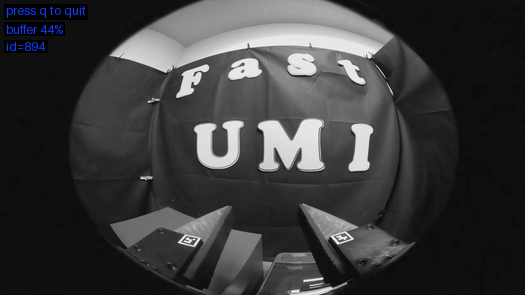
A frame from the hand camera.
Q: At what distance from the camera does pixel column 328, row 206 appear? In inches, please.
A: around 27.1 inches
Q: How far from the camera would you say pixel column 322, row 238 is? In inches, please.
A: around 2.8 inches
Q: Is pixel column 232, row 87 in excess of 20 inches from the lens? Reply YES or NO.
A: YES
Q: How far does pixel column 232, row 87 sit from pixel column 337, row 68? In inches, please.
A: around 28.7 inches
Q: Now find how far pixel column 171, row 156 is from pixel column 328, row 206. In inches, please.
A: around 44.1 inches
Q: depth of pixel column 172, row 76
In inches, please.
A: around 30.8 inches
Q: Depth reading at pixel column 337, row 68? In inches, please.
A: around 24.6 inches
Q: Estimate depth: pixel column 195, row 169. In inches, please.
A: around 30.9 inches
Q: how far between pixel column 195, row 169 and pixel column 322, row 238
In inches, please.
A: around 34.3 inches
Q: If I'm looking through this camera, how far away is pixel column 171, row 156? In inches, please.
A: around 31.7 inches
